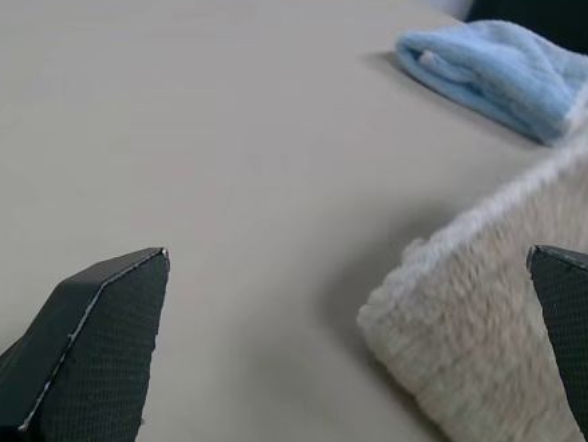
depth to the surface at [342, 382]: 17 cm.
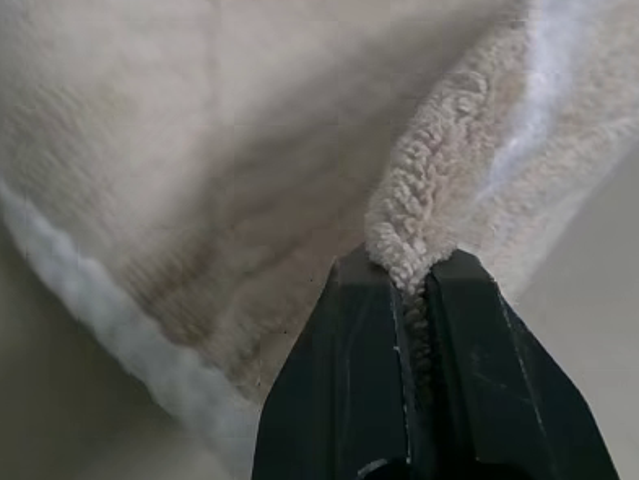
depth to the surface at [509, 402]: 6 cm.
